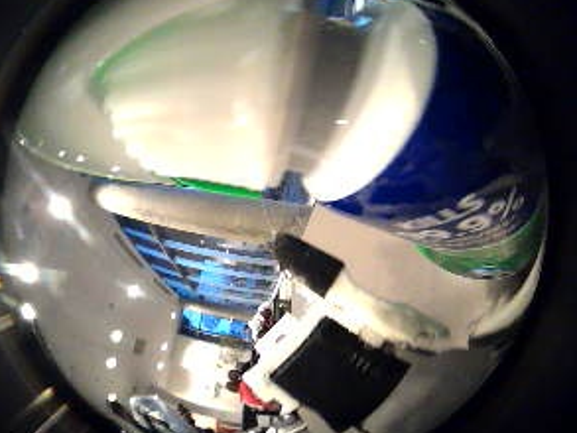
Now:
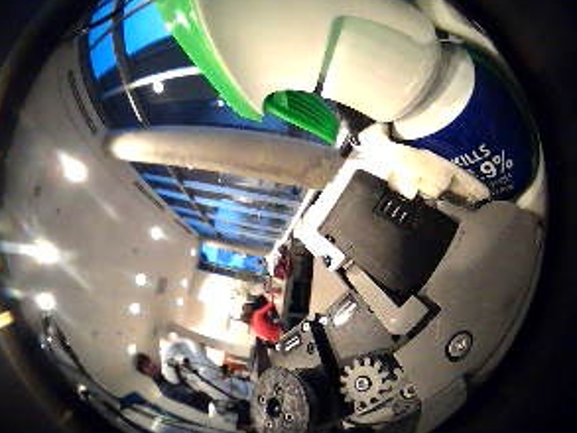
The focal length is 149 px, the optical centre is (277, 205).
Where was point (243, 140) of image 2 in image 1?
[220, 203]
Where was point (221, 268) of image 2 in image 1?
[205, 335]
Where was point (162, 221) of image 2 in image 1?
[141, 279]
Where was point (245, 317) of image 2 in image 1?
[232, 385]
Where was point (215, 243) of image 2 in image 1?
[198, 306]
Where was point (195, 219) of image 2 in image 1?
[176, 281]
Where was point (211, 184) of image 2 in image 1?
[192, 245]
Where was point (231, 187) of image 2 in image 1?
[212, 249]
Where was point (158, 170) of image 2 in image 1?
[140, 226]
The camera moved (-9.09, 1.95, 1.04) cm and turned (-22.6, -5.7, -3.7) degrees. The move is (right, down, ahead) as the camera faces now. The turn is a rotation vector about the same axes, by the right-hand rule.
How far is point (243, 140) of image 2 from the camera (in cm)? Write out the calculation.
Same point in image 1: (220, 203)
Lens distortion: small
Corrected for the turn = (220, 203) rotated by (22.6, 5.7, 3.7) degrees = (234, 138)
Disparity in x = 234 - 243 = -9 px, too small to triangulate
Estimated depth ~ 157.1 cm
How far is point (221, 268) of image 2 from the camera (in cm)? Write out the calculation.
Same point in image 1: (205, 335)
Lens distortion: too large to triangulate
Estimated depth ~ 661.0 cm
